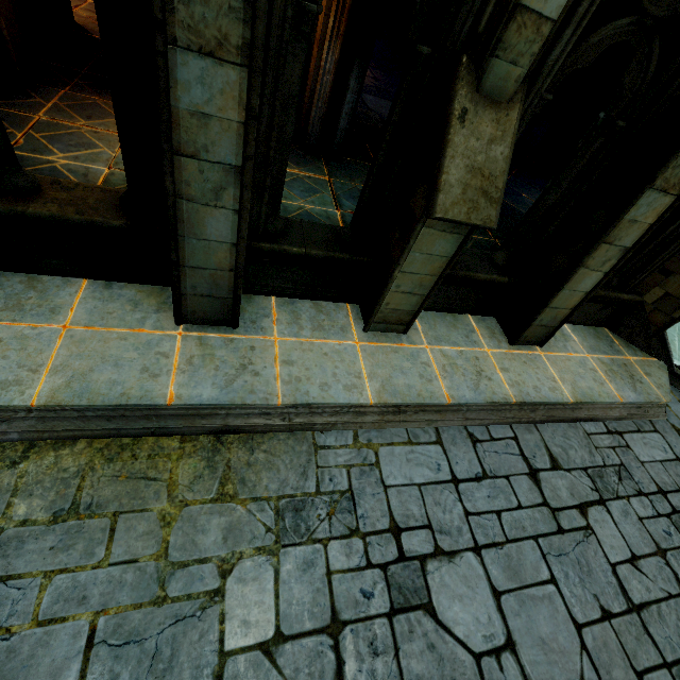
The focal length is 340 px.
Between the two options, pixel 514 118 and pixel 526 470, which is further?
pixel 526 470

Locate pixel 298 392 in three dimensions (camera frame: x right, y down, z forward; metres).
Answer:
(-0.49, 0.61, 3.95)

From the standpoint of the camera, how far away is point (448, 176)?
3225 mm

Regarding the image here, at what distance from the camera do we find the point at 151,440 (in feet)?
11.3

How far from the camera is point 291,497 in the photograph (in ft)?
11.5

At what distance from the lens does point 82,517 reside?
9.56 feet

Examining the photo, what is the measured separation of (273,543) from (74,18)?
37.6 feet

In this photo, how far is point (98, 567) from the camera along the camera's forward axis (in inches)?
108

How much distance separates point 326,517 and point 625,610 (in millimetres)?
3478

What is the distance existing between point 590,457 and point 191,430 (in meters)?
5.49

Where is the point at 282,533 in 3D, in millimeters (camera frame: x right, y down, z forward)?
(-555, 1858, 3258)

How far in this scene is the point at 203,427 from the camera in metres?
3.64

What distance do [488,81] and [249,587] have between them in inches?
194

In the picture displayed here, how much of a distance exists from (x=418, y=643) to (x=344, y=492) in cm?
139

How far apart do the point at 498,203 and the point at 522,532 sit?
12.2 ft

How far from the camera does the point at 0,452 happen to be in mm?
3033

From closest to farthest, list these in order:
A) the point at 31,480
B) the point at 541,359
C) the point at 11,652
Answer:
the point at 11,652 < the point at 31,480 < the point at 541,359

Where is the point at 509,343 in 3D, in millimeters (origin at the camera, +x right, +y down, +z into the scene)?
(2827, 62, 5672)

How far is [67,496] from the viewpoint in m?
2.97

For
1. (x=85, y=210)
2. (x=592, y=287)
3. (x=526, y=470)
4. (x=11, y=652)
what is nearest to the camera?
(x=11, y=652)

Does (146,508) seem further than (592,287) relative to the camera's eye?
No

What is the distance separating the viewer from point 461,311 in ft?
19.1
